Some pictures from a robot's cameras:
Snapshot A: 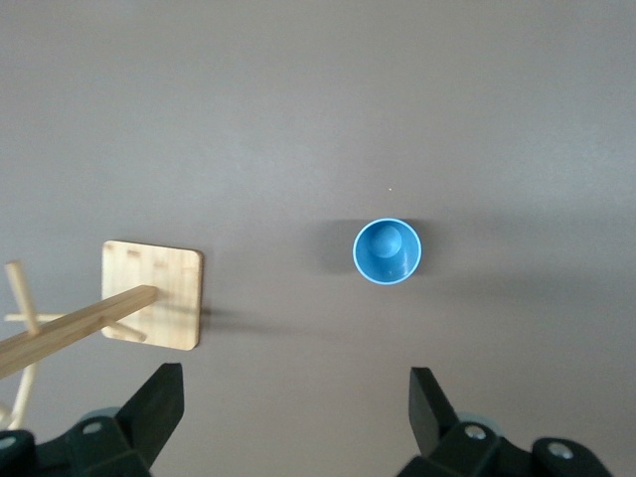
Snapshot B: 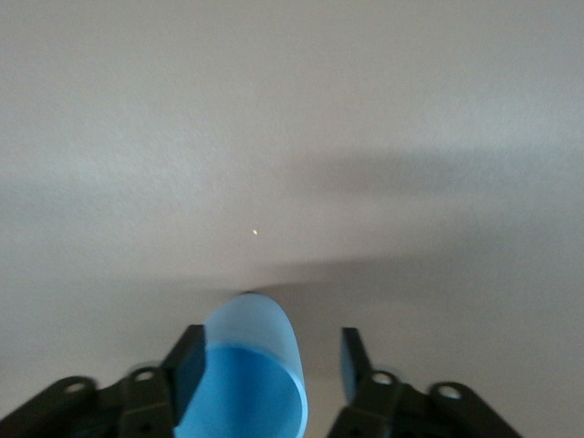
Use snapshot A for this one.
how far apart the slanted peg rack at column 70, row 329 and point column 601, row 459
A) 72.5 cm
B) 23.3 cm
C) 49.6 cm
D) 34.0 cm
A
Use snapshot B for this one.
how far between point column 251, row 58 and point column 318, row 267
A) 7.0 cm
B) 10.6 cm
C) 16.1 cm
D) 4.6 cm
C
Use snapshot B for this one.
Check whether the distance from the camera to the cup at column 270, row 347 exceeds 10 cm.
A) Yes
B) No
A
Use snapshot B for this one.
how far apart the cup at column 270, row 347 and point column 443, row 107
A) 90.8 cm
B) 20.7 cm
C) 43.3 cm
B
